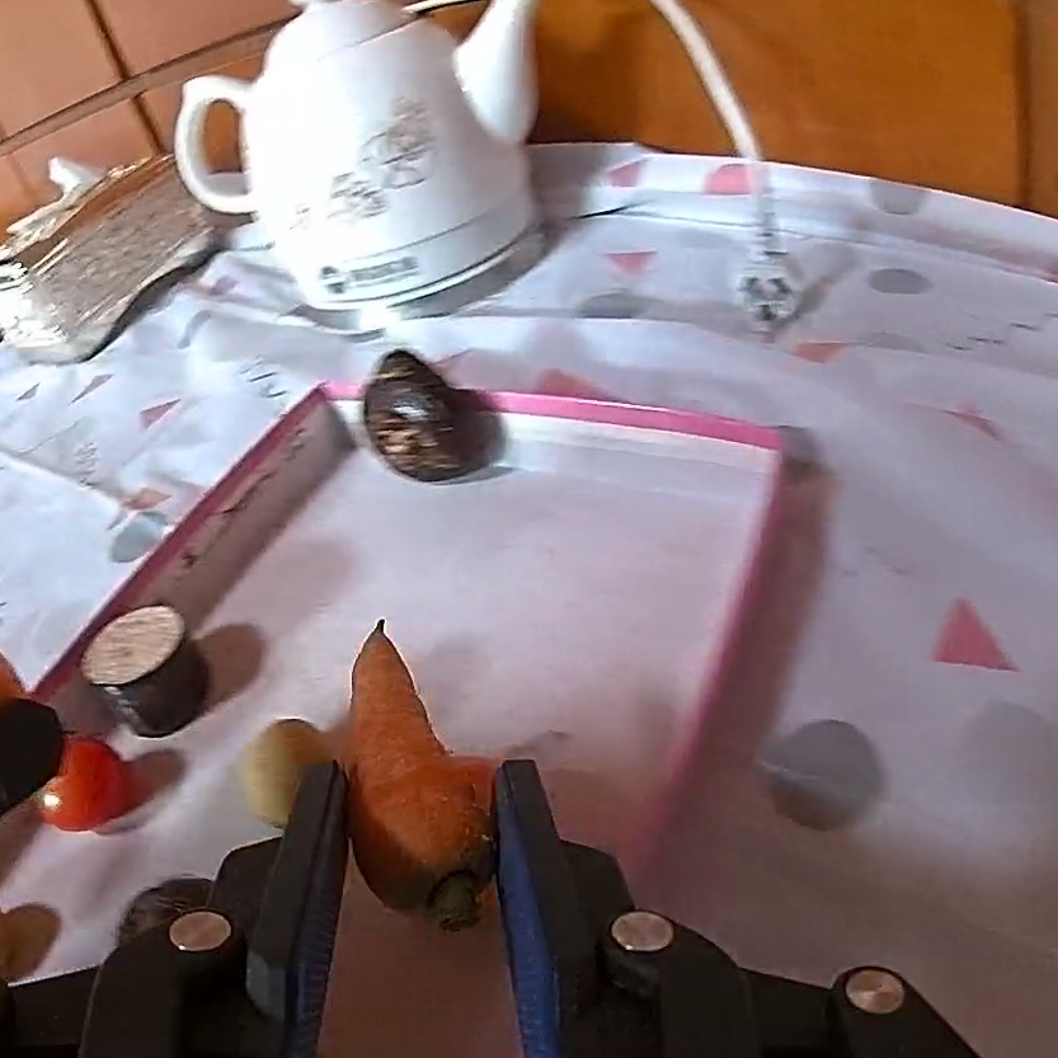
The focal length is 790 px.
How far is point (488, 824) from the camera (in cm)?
11.0
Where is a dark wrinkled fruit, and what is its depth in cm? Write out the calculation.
Location: (423, 428)
Endpoints: (368, 385), (479, 468)
Size in pixels = sqrt((479 - 368)^2 + (468 - 385)^2) = 139 px
True size ≈ 4.8 cm
Depth = focal length * true size / size in pixels = 790 * 4.8 / 139 = 27.3 cm
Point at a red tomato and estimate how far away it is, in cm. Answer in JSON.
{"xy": [92, 789], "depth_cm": 20.9}
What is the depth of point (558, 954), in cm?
7.4
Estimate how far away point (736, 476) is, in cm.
22.6
